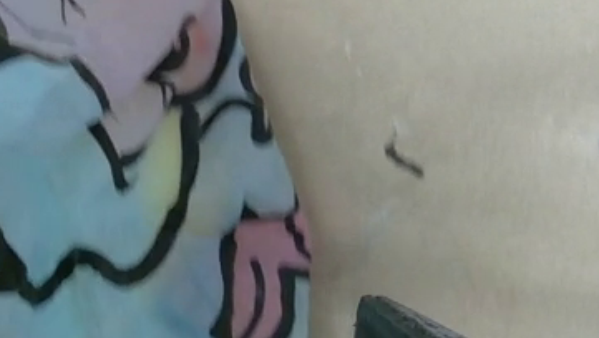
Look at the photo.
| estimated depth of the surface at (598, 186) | 20.3 centimeters |
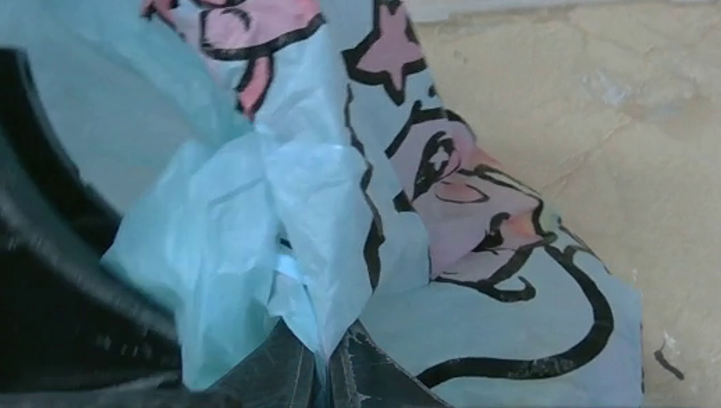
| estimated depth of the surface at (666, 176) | 24.8 centimeters |
